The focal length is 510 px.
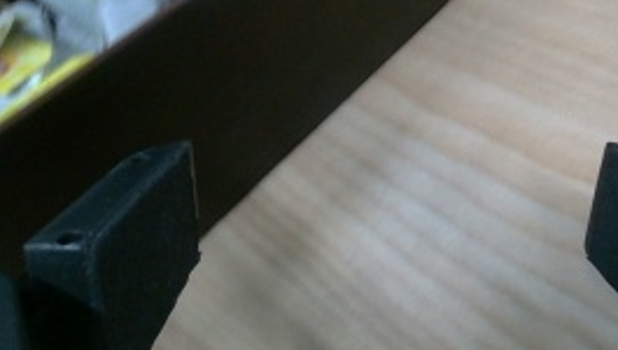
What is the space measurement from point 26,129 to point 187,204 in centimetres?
3.1

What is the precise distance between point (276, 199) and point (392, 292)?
42mm

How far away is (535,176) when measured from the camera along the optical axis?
0.437ft

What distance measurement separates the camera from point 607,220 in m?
0.082

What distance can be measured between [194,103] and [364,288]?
0.060 metres

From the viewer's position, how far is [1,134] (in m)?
0.086

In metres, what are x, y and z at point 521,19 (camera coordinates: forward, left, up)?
(0.168, -0.074, 0.054)

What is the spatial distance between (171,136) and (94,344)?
0.192 ft

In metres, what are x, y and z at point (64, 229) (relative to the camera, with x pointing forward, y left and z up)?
(0.063, 0.029, -0.006)

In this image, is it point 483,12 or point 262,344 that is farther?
point 483,12

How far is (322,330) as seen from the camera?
0.121 m

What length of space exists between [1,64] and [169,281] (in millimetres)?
93

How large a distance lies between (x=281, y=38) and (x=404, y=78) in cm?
5.4

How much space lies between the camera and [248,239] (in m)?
0.139

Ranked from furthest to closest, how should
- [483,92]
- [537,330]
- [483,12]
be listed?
[483,12]
[483,92]
[537,330]

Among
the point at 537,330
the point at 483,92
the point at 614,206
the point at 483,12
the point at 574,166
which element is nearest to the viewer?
the point at 614,206

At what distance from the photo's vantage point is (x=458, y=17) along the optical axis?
0.175 metres

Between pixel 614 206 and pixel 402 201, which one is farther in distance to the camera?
pixel 402 201

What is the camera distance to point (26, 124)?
8.9cm

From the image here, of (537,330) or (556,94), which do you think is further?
(556,94)

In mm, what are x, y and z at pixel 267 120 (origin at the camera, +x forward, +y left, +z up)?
(135, 11, 15)

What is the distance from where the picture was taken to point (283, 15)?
121 mm

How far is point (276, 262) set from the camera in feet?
0.438
